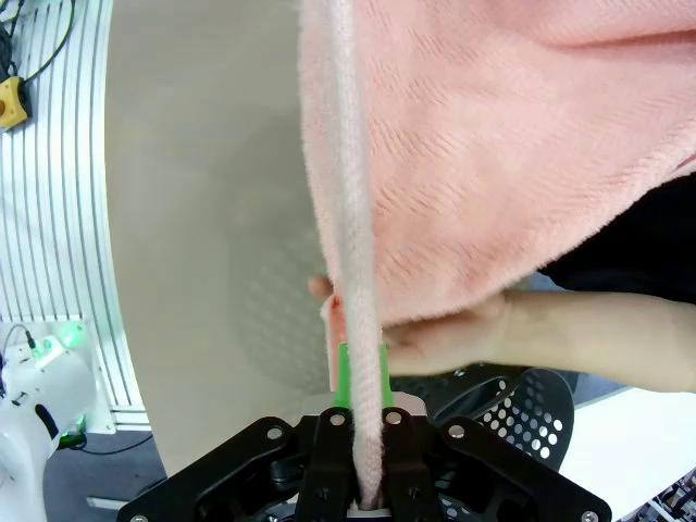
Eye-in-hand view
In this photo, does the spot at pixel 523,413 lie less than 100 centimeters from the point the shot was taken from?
yes
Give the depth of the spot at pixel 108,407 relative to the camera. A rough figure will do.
63 centimeters
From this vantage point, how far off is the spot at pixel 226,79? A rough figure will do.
43 centimeters
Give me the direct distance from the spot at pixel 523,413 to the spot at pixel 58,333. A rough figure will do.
79 centimeters
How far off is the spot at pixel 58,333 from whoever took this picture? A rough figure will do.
57 centimeters
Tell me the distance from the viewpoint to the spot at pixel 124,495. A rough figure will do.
152 centimeters
